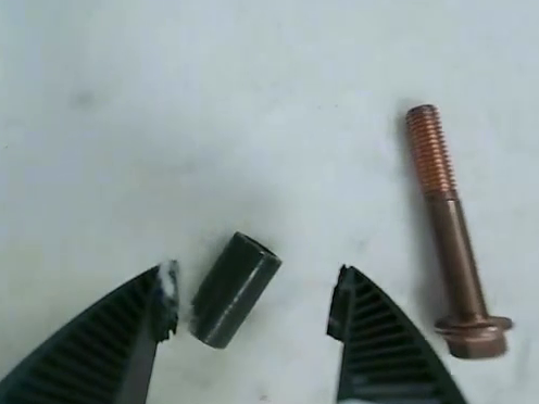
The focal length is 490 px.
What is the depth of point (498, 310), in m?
0.156
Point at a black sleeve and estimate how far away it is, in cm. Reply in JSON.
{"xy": [234, 290], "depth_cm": 15.9}
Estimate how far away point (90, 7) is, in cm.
18.4
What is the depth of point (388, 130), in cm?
16.4
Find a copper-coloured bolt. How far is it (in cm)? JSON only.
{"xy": [454, 235], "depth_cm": 15.5}
